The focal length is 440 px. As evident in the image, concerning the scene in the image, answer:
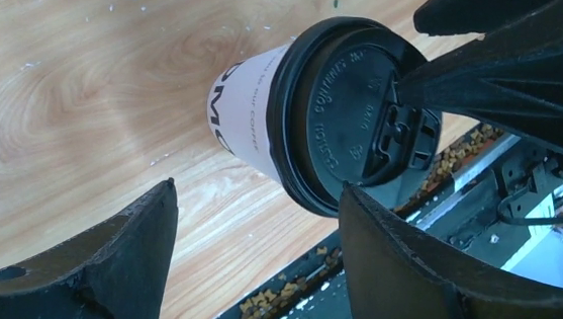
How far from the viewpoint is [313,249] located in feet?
1.17

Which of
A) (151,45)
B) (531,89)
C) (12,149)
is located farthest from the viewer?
(151,45)

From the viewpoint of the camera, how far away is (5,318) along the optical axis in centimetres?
4.7

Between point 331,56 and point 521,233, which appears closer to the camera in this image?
point 331,56

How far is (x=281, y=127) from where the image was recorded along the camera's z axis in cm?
17.3

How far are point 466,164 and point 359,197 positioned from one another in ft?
1.09

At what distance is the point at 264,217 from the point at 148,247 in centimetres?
20.6

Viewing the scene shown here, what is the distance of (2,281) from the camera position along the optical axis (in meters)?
0.07

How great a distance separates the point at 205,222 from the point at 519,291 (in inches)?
9.42

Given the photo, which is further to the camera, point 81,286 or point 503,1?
point 503,1

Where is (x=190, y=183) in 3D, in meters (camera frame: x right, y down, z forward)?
(-0.059, 0.015, 0.280)

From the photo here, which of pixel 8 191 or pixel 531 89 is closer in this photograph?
pixel 531 89

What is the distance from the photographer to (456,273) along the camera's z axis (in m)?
0.08

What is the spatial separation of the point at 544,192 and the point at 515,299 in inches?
18.44

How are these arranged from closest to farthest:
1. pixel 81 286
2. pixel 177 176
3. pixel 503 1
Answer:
pixel 81 286
pixel 503 1
pixel 177 176

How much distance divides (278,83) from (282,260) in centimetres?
18.1

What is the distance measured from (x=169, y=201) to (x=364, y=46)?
10.2 centimetres

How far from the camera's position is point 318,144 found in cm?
17.2

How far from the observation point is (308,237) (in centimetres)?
33.3

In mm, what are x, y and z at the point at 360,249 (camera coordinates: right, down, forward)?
(21, 24, 120)

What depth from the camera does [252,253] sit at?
311 mm

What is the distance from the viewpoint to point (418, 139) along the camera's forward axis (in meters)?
0.20

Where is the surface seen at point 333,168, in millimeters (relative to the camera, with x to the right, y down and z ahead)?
(21, 4, 178)
